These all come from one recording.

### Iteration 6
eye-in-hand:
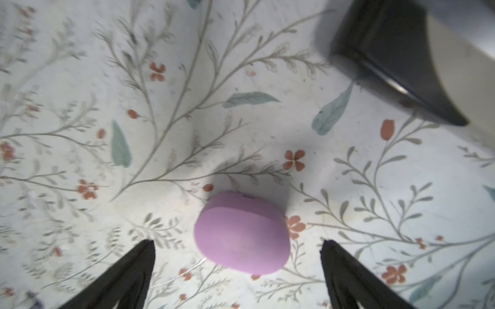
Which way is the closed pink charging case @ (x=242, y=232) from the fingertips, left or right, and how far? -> Right 0.1 centimetres
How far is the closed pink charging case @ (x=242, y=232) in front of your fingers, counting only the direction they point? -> About 0.9 centimetres

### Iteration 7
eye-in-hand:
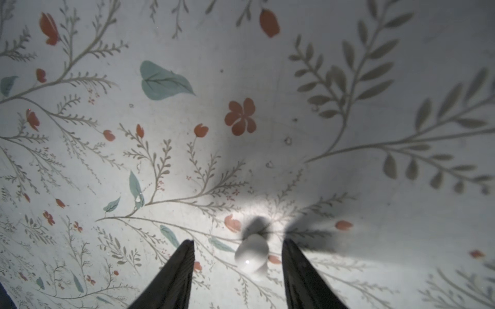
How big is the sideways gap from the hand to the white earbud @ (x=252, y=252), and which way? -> Right 0.6 centimetres
